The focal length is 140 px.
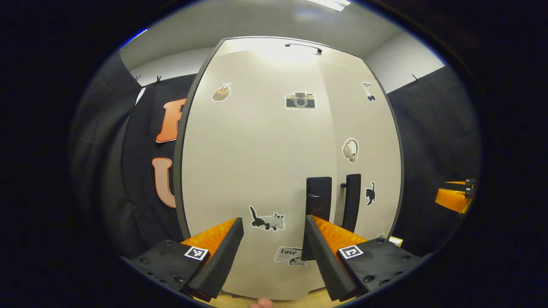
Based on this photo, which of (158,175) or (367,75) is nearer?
(367,75)

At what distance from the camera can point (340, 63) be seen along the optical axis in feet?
1.051

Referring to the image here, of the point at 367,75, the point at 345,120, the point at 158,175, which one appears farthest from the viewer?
the point at 158,175

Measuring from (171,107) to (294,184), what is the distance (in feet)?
3.286

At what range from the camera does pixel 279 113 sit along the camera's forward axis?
0.249 metres

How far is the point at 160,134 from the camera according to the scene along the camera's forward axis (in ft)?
2.166

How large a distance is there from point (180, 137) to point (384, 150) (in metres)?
0.459

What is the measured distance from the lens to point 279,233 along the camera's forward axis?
8.06 inches

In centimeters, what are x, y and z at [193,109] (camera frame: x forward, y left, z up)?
(24.1, 17.1, 11.3)

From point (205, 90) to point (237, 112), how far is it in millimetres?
113

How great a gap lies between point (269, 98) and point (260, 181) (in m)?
0.183

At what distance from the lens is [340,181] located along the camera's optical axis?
0.746ft

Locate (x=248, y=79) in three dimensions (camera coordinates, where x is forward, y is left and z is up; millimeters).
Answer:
(264, 56, 199)

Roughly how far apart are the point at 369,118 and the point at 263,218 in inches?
13.50

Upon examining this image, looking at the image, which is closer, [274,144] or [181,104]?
[274,144]

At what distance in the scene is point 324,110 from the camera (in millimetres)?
255

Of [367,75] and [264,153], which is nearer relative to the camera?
[264,153]

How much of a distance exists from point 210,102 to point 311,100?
0.699 ft

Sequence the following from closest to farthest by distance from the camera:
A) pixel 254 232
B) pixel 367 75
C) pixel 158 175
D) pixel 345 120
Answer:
pixel 254 232, pixel 345 120, pixel 367 75, pixel 158 175

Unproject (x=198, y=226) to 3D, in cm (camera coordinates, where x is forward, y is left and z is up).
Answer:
(20.0, 14.4, -15.3)

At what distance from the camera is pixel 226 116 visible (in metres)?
0.243

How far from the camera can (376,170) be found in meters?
0.240

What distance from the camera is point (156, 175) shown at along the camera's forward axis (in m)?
0.628
